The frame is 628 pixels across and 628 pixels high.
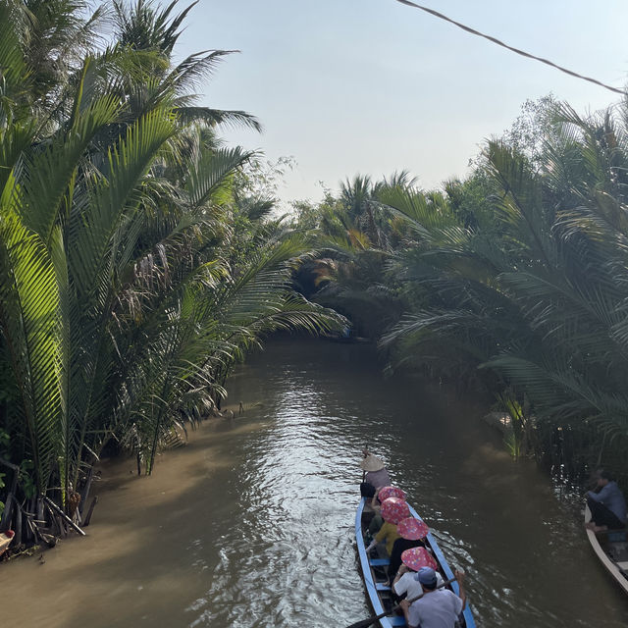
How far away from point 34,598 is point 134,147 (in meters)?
5.41

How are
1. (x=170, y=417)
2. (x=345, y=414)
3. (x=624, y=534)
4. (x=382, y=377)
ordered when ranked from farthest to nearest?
(x=382, y=377) → (x=345, y=414) → (x=170, y=417) → (x=624, y=534)

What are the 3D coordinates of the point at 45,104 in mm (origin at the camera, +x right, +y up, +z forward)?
(-4696, 3666, 10031)

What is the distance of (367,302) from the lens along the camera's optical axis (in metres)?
22.9

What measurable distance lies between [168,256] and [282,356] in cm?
1638

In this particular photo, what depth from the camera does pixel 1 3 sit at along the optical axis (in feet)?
24.7

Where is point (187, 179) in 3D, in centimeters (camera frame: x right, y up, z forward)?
(-197, 211, 895)

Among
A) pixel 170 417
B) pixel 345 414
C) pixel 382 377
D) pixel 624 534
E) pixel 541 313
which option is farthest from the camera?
pixel 382 377

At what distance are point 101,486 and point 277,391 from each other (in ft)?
28.4

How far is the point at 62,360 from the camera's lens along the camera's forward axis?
22.9ft

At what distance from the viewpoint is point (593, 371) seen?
871 centimetres

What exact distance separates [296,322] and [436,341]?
3.43 m

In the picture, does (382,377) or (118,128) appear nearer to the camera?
(118,128)

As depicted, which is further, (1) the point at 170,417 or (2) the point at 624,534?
(1) the point at 170,417

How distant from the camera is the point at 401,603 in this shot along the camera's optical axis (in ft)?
18.0

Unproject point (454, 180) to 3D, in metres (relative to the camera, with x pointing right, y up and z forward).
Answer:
(5.24, 4.98, 21.31)

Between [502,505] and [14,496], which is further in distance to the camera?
[502,505]

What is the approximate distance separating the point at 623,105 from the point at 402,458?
24.3ft

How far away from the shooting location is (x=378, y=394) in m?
17.6

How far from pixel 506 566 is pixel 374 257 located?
49.7 feet

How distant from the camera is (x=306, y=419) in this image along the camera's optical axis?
14867 millimetres

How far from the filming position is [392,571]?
21.0 feet

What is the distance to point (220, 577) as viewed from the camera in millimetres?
7262
